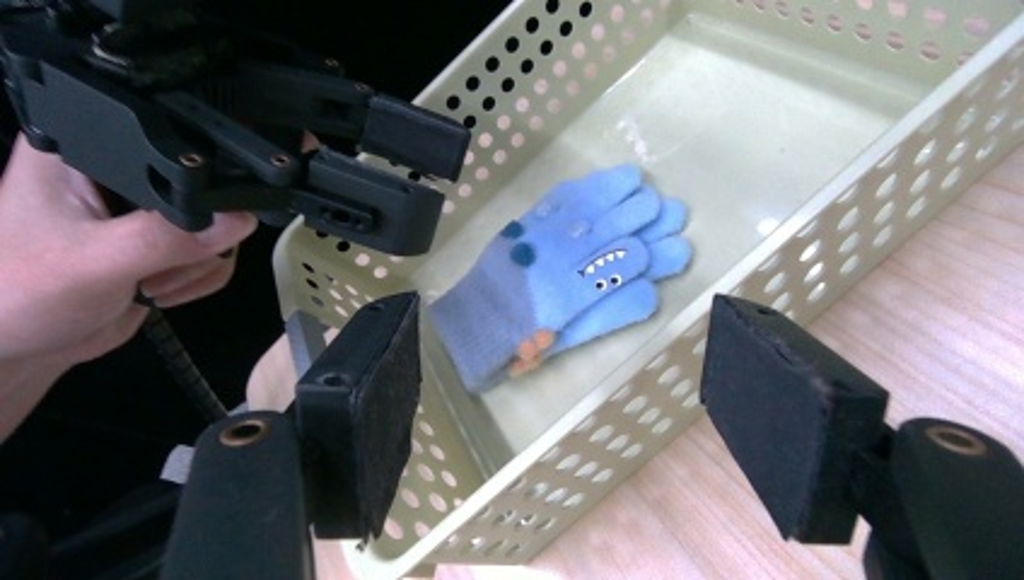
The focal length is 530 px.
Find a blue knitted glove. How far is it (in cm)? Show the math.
Pixel: (566, 252)
Opposite edges: (448, 348), (651, 189)
Size in pixels = √((651 − 448)² + (348 − 189)²) = 258 px
Real size ≈ 13.0 cm
Depth = focal length × real size ÷ size in pixels = 530 × 13.0 ÷ 258 = 26.7 cm
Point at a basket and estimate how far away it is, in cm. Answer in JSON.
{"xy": [815, 114], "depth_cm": 24.5}
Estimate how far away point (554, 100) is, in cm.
32.0
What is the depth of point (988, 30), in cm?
18.4
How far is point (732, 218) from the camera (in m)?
0.245
